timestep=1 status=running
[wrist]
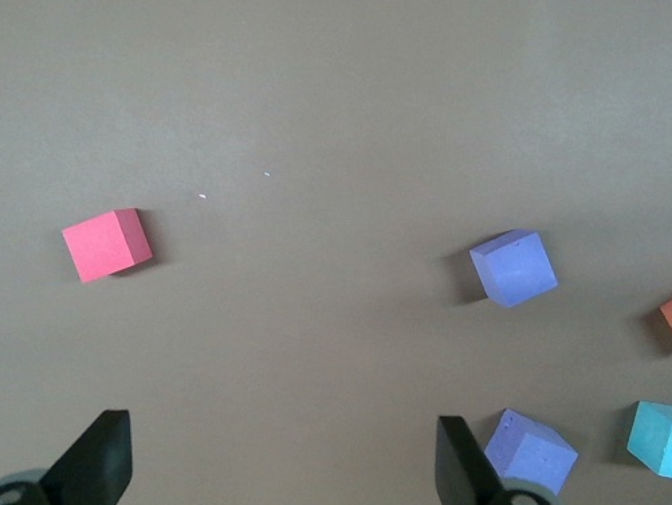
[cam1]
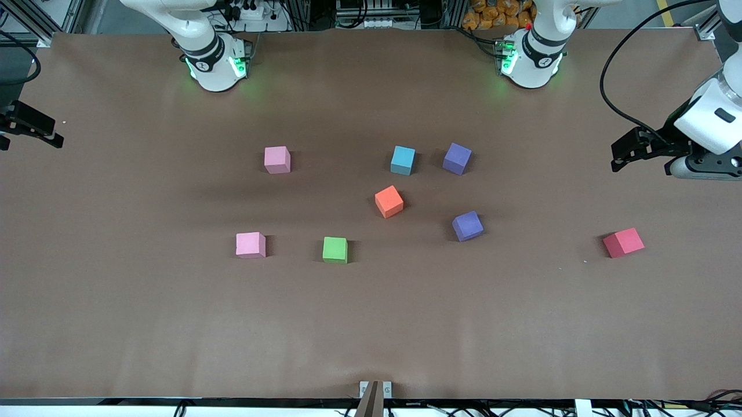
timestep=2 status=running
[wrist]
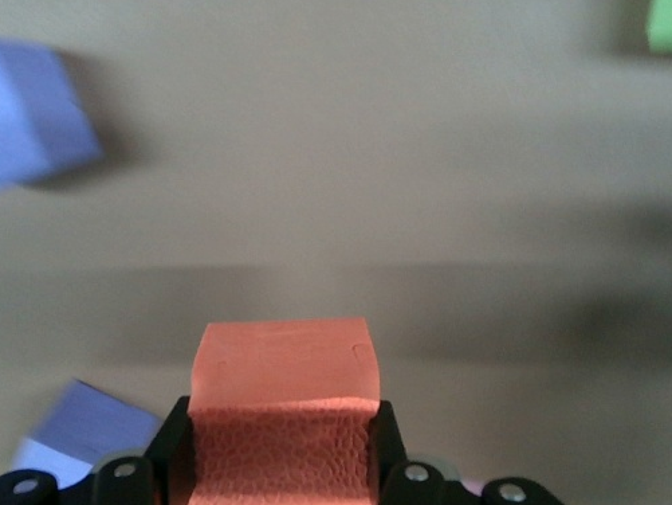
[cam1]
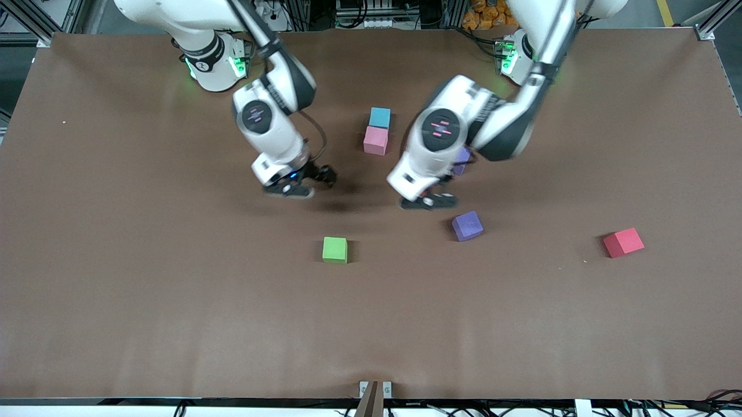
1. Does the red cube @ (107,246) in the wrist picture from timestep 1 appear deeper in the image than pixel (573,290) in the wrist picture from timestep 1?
No.
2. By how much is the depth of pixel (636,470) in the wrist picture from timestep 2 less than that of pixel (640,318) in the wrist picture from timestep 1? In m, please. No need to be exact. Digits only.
0.24
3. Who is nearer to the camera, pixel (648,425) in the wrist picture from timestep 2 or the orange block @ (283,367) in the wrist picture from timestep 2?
orange block @ (283,367) in the wrist picture from timestep 2
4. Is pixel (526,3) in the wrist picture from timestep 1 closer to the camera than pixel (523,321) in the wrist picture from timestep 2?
No.
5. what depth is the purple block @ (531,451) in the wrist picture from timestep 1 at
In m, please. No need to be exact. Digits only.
0.56
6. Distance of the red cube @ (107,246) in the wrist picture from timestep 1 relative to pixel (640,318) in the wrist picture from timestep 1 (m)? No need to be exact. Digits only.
0.59
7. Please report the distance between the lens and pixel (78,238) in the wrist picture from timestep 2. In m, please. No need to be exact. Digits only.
0.31
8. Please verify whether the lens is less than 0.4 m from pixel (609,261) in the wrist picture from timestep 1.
No.
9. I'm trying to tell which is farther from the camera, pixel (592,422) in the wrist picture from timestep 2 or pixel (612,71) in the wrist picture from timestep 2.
pixel (592,422) in the wrist picture from timestep 2
